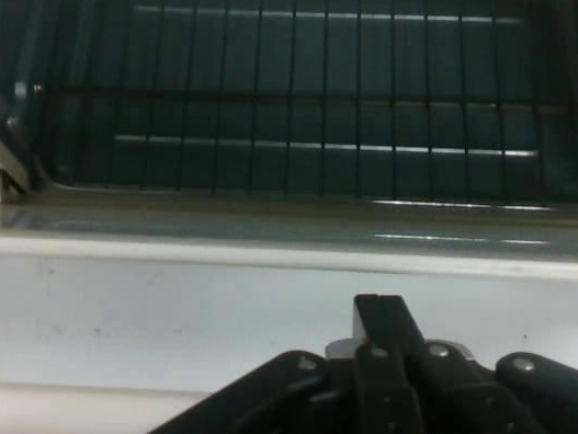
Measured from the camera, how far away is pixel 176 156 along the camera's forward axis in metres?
0.465

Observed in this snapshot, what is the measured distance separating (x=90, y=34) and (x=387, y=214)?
25.5cm

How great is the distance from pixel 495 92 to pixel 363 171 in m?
0.112

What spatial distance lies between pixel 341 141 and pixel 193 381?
0.631ft

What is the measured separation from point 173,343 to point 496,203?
23.5 cm

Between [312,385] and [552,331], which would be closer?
[312,385]

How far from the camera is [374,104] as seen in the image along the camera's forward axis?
0.478 metres

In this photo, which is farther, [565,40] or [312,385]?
[565,40]

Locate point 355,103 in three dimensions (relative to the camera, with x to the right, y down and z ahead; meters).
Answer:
(0.048, -0.082, 0.478)

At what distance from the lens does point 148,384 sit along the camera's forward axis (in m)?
0.431

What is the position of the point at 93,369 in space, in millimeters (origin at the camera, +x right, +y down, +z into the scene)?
(-128, 100, 434)

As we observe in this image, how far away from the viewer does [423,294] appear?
1.476 ft

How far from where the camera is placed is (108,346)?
43.9cm

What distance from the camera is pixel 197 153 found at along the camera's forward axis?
0.466 m

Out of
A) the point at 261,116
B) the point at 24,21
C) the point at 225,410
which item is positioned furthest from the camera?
the point at 261,116

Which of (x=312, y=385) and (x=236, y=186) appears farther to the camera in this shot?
(x=236, y=186)

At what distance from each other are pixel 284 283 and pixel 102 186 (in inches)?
5.55

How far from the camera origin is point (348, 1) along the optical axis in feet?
1.663

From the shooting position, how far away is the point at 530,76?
0.482 metres

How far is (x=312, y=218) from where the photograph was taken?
41.9 cm

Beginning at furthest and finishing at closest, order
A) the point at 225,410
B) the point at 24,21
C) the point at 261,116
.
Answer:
the point at 261,116 > the point at 24,21 > the point at 225,410

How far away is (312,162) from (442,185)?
90 millimetres

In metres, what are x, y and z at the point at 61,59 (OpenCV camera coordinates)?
(-0.158, -0.109, 0.458)
